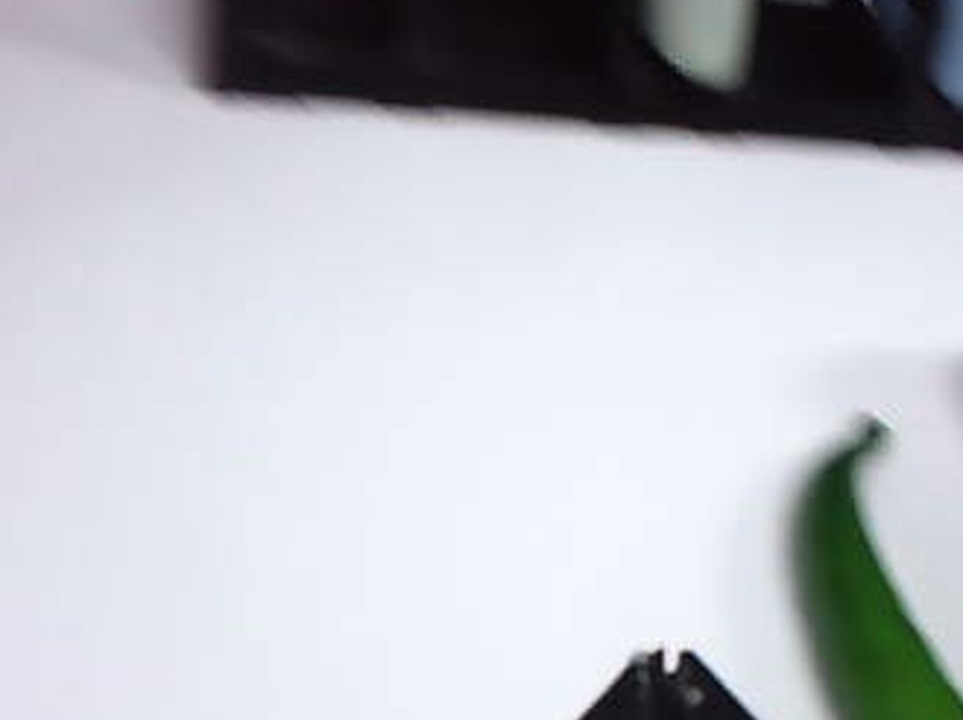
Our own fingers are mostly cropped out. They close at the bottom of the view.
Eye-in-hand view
(1) I need to line up with the cucumber at (891, 660). How far sideways?
Solution: 63 millimetres to the right
(2) By how much should the gripper move forward to bring its tips level with the cucumber at (891, 660)?
Solution: ~210 millimetres
